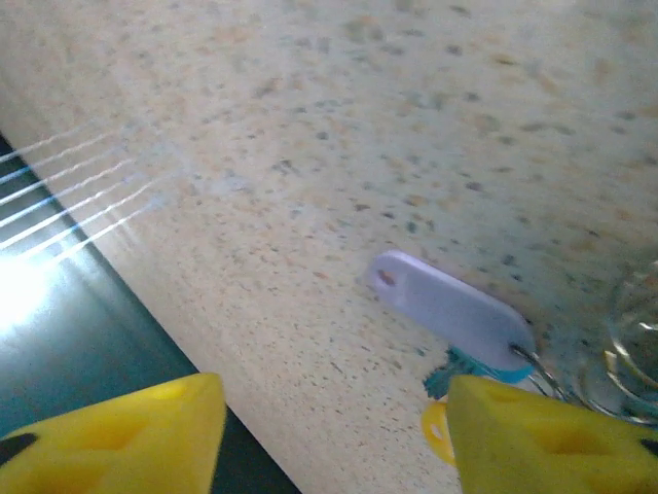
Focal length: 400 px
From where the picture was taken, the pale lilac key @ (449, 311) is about 11 cm away.
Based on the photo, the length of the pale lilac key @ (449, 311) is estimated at 4 cm.
